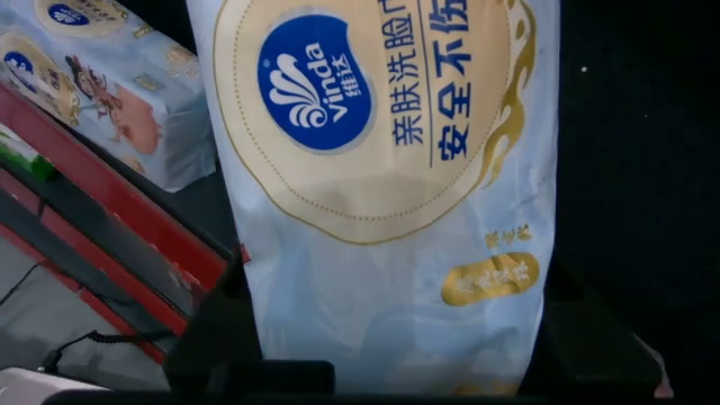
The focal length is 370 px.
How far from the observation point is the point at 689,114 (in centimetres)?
30.4

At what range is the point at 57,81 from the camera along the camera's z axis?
28.5 centimetres

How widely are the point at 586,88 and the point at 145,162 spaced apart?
389 mm

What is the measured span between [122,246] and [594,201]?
0.741 metres

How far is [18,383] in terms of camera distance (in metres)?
0.780

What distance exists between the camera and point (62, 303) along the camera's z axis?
100.5 cm

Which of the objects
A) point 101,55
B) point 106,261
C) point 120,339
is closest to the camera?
point 101,55

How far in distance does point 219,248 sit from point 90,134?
0.144 metres

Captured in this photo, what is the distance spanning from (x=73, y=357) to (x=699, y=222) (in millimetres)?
1302

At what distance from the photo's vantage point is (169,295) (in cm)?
68.6

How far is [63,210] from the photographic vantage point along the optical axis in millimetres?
656

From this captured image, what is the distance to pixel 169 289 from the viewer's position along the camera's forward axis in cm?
68.6

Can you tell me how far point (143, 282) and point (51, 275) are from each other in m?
0.579

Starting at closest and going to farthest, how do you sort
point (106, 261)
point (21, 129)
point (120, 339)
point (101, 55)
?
point (101, 55) → point (21, 129) → point (106, 261) → point (120, 339)

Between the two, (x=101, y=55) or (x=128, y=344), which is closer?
(x=101, y=55)

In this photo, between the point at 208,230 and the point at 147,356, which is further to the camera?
the point at 147,356

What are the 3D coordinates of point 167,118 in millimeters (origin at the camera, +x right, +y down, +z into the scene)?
(-136, -59, 261)

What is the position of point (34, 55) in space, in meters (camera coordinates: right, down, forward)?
(-0.246, -0.111, 0.277)

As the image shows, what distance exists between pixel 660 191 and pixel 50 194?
0.904 meters

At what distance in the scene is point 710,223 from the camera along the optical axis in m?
0.346

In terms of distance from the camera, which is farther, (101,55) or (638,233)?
(638,233)

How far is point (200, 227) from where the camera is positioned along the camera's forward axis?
33.8 centimetres

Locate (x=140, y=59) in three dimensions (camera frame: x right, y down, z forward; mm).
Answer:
(-164, -107, 274)
